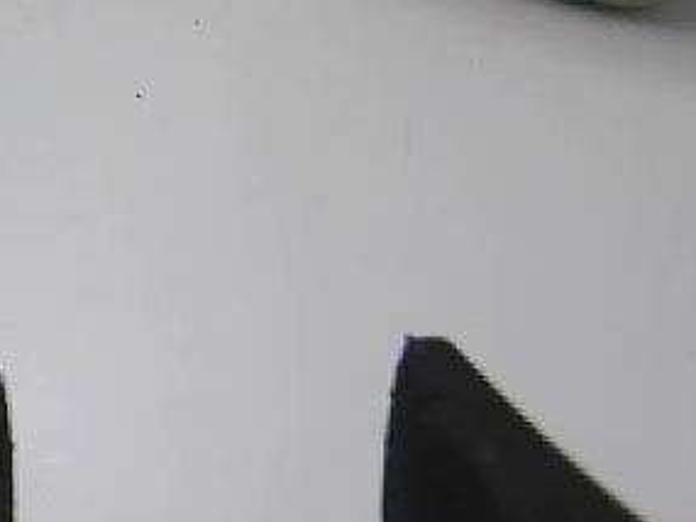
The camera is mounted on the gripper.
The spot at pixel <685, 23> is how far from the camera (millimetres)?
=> approx. 504 mm
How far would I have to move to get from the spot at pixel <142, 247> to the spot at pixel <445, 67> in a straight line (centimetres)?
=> approx. 14.7 cm
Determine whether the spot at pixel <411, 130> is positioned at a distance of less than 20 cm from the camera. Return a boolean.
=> false
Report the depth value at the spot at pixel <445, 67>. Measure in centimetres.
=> approx. 47.0 cm
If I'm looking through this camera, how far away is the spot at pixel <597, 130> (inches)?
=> approx. 18.2 in
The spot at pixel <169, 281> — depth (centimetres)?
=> approx. 39.4 cm
